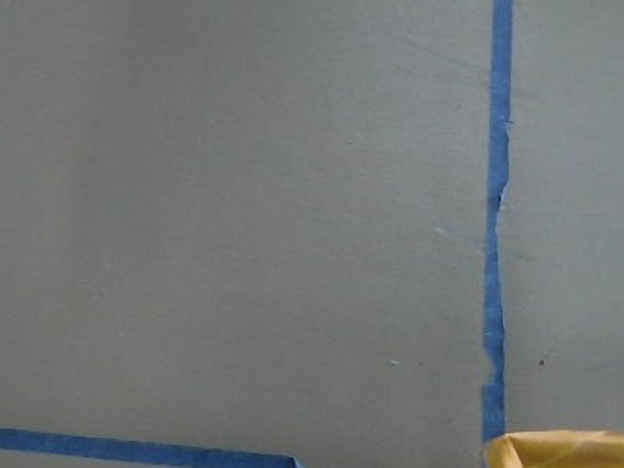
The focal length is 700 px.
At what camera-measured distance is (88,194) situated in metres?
0.367

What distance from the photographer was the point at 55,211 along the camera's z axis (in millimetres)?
366

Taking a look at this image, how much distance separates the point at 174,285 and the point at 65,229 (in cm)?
6.8

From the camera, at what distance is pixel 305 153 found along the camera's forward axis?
1.207ft

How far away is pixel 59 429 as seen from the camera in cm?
33.7

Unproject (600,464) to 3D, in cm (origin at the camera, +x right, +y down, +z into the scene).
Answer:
(10.5, 8.4, 26.4)

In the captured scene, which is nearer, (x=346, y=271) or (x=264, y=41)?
(x=346, y=271)

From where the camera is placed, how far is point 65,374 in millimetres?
344

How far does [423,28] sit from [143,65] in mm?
155

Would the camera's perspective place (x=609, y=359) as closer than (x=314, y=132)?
Yes

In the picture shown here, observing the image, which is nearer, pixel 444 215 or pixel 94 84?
pixel 444 215

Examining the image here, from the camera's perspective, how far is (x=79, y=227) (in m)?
0.363

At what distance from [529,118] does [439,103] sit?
0.045 m

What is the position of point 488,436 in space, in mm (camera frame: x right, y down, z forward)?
(81, 94, 330)

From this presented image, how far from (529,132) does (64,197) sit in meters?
0.245

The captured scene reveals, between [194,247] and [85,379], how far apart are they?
86mm

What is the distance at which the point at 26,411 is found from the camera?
34.0 centimetres

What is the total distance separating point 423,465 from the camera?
1.076 feet

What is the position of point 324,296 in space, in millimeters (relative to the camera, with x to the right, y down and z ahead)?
(6, 31, 349)

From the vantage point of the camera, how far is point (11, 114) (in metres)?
0.381

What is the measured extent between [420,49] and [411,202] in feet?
0.281
